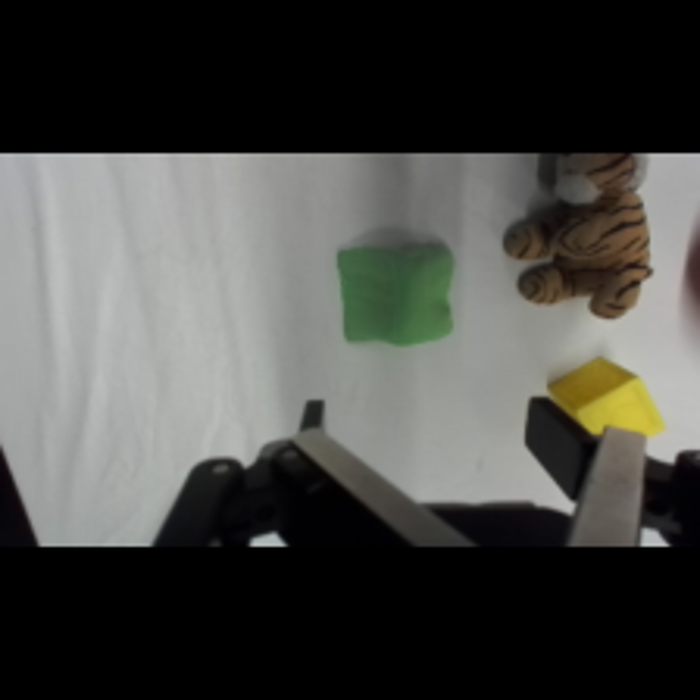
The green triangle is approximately 8.6 centimetres in width.
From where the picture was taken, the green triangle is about 29.3 centimetres away.
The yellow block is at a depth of 30.4 centimetres.
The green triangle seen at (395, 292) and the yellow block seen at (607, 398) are 19.2 centimetres apart.
